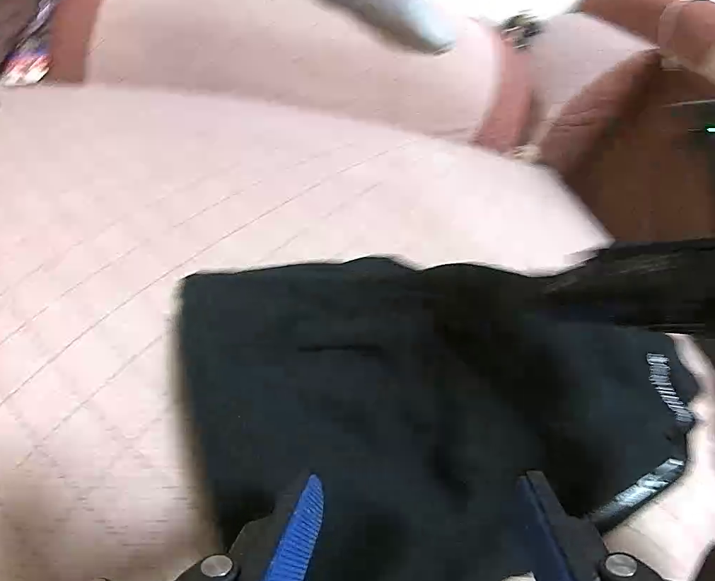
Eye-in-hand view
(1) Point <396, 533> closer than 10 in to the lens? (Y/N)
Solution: Y
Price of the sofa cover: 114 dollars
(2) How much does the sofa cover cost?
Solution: The sofa cover costs 114 dollars.
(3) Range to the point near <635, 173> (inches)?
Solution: 26.0 in
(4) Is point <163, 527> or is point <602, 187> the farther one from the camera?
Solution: Point <602, 187>
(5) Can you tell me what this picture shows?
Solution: A gripper with a blue-lined finger is held over a piece of black fabric that lies on a pale pink surface with a diamond-stitched pattern, with brown and pink upholstery behind it.
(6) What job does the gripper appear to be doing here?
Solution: It seems to be handling or folding a piece of black cloth.
